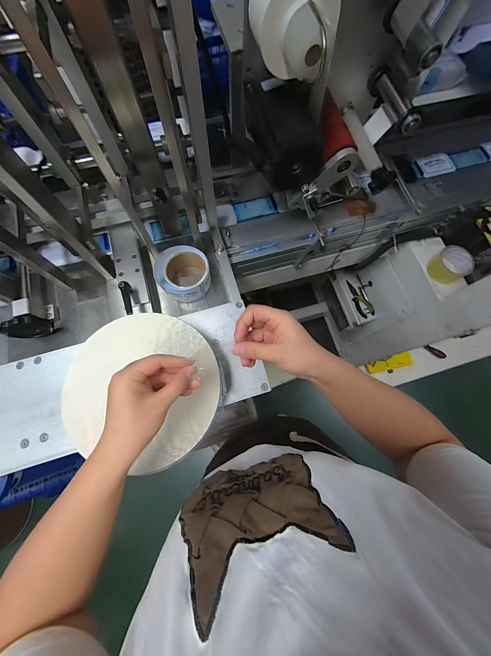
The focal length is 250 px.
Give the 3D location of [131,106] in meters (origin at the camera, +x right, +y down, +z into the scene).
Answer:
(-0.148, -0.286, 0.329)

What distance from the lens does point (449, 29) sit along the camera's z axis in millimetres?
353

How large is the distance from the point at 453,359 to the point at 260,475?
57.14 inches

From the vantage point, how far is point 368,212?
0.610m

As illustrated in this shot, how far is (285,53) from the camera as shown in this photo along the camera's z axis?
0.303m

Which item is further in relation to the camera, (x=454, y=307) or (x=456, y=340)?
(x=456, y=340)

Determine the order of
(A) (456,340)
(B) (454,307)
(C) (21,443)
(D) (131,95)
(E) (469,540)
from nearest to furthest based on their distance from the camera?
(E) (469,540)
(D) (131,95)
(C) (21,443)
(B) (454,307)
(A) (456,340)

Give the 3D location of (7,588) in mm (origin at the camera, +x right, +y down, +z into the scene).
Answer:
(-220, 240, 235)

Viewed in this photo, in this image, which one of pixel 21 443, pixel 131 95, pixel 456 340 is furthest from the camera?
pixel 456 340

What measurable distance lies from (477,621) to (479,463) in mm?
187

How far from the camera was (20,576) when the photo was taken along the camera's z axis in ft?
0.773

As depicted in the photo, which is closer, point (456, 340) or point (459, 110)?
point (459, 110)

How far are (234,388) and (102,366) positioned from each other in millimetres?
214

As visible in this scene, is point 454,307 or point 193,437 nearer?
point 193,437

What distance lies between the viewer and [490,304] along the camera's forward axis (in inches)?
21.29

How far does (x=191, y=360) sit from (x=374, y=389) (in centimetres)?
23.3

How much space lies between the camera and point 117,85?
306 mm

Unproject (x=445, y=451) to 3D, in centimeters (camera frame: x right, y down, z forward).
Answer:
(23.0, 14.2, 29.3)

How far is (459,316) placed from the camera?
2.034 ft

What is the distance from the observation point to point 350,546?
19.4cm

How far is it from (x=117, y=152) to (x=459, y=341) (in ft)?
5.084

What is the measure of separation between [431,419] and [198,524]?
0.310 m

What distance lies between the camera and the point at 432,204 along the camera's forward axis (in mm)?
610
